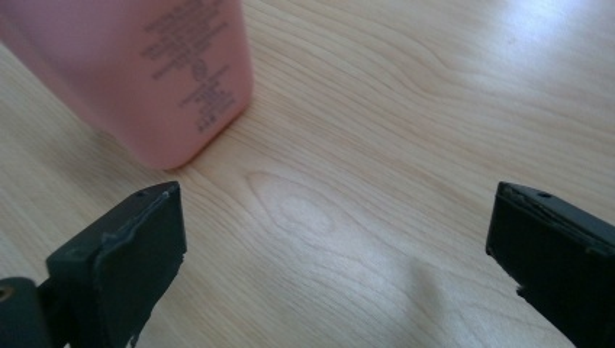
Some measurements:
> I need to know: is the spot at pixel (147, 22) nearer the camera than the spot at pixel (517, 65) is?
Yes
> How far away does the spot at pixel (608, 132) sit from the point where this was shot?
155 millimetres
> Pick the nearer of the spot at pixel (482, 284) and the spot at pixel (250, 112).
The spot at pixel (482, 284)
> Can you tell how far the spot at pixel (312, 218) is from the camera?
132 millimetres
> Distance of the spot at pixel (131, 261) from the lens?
63 millimetres
